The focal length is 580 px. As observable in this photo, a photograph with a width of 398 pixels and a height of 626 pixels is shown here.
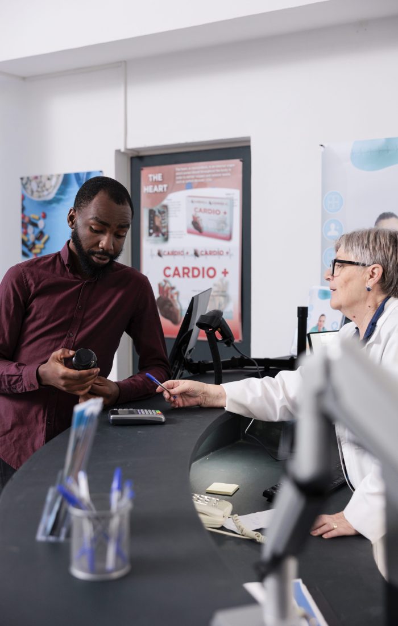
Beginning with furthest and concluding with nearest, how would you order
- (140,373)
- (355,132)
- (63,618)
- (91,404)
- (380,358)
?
(355,132) → (140,373) → (380,358) → (91,404) → (63,618)

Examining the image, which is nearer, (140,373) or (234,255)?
(140,373)

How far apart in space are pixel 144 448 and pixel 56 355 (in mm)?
420

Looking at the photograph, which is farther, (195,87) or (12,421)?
(195,87)

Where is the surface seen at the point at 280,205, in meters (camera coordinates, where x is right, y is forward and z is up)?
(0.55, 3.89, 0.72)

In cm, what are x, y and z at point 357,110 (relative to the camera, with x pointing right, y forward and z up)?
(99, 361, 126)

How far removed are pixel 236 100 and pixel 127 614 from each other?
12.2ft

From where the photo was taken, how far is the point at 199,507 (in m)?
1.58

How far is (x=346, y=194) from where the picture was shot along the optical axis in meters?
3.65

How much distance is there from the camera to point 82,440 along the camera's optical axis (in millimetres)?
957

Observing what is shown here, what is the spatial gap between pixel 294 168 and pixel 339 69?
0.66 meters

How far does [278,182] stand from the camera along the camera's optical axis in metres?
3.88

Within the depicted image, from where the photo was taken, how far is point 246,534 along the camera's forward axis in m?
1.54

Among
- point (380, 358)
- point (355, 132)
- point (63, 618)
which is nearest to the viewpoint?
point (63, 618)

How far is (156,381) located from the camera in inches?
74.9

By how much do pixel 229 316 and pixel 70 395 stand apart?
7.89ft

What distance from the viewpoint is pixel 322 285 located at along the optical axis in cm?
361

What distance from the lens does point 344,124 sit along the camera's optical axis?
365cm

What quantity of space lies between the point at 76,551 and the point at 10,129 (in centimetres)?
459

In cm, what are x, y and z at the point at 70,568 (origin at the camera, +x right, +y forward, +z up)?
(-20, 90, -39)

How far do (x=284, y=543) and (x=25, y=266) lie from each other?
1.60 meters

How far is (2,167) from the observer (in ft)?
16.0
